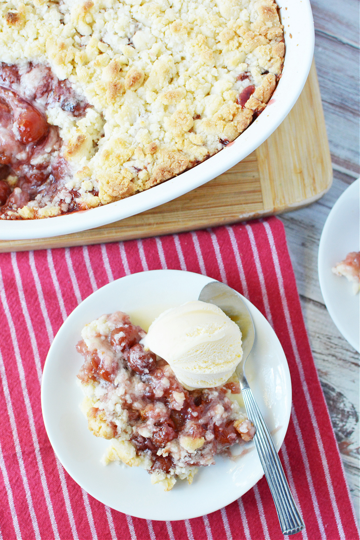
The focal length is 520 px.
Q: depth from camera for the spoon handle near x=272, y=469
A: The spoon handle near x=272, y=469 sits about 33.8 cm away.
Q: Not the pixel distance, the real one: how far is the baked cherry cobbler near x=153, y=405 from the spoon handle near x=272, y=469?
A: Straight line: 8.9 cm.
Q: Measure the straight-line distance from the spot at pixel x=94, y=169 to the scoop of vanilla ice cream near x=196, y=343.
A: The distance is about 12.7 cm.
